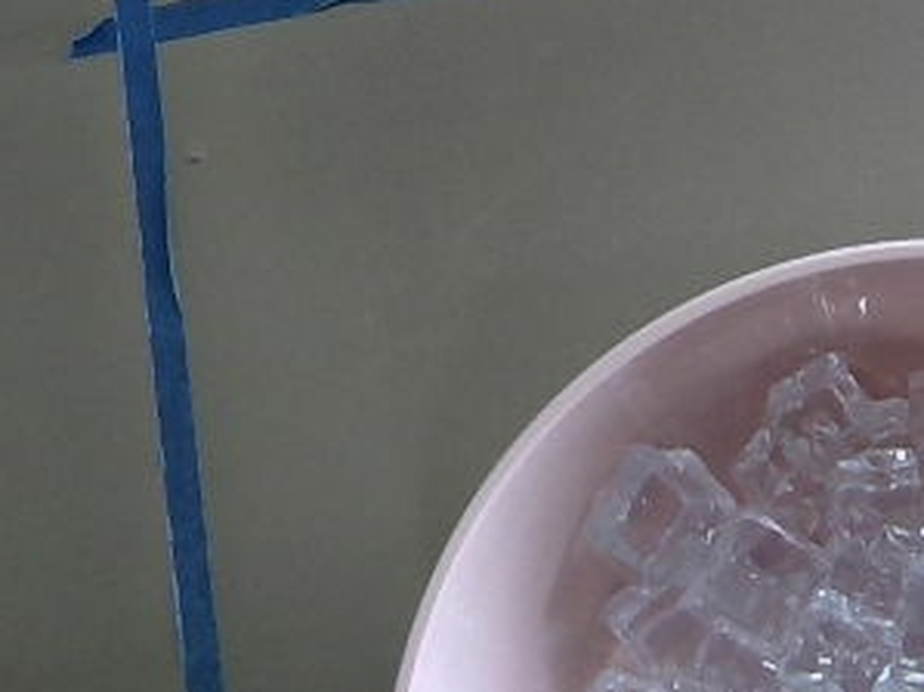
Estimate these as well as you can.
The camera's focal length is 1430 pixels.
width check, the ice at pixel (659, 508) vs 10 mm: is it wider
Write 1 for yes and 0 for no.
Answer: 1
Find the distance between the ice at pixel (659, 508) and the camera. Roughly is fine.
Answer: 31 cm
